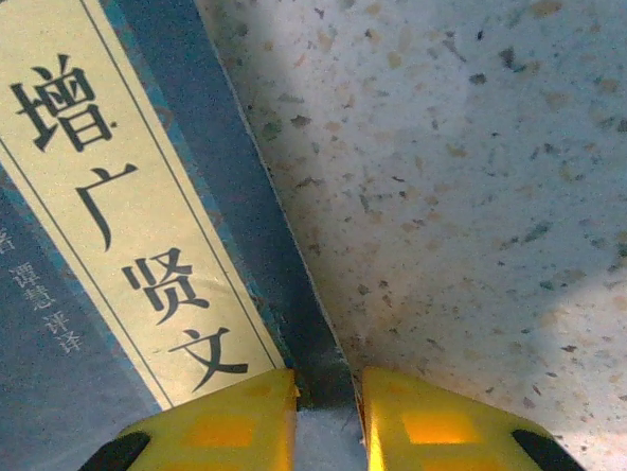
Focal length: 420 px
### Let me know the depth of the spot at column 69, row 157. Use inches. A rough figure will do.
3 inches

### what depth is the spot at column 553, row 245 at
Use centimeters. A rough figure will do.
7 centimeters

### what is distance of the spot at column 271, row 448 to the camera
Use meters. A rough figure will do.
0.06 meters

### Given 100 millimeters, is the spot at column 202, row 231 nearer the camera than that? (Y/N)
Y

